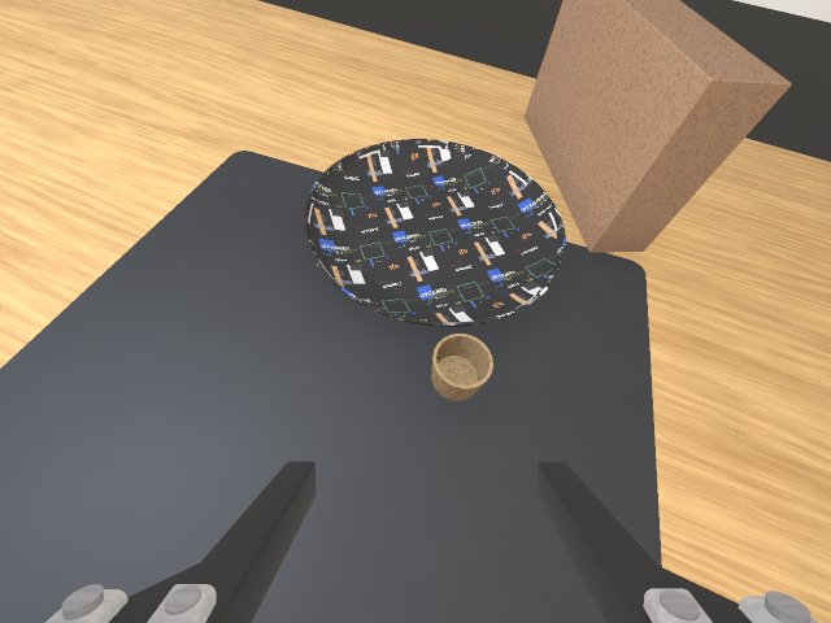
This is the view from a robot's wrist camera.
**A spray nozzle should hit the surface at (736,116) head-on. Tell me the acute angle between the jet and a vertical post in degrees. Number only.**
90

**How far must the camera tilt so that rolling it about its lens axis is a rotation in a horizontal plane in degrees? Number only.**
34

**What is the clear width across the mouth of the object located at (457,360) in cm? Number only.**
3.6

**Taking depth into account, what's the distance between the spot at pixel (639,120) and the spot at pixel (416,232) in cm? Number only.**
19.7

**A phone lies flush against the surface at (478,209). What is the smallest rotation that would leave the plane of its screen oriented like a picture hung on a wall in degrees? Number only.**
90

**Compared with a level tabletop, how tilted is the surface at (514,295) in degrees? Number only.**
28

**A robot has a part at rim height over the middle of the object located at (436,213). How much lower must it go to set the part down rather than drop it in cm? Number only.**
2.2

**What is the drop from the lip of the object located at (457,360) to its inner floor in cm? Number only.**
2.6

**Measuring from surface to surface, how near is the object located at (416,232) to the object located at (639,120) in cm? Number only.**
3.3

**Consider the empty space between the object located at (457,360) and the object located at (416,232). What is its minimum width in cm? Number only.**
0.9

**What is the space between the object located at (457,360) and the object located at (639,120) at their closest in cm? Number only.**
17.3

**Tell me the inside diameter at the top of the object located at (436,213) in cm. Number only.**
22.8

